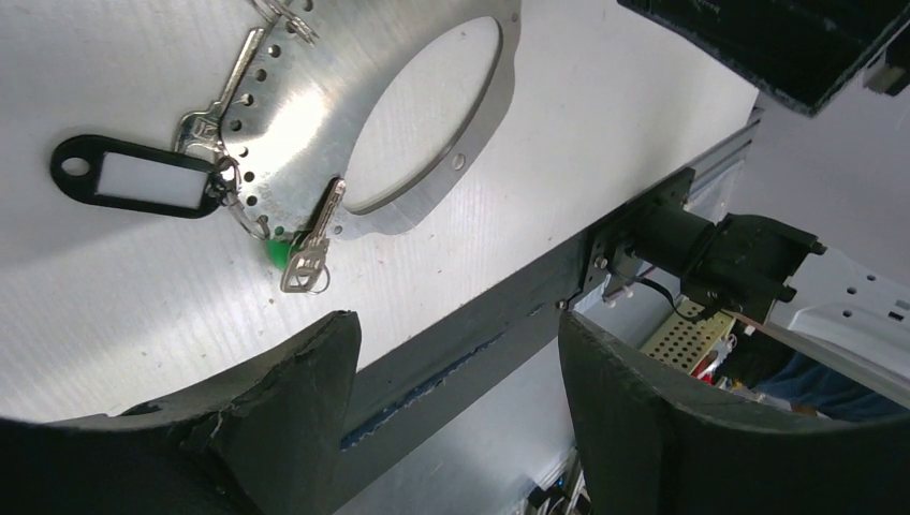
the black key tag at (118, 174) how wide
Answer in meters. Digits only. 0.021
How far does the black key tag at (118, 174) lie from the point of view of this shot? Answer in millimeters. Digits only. 141
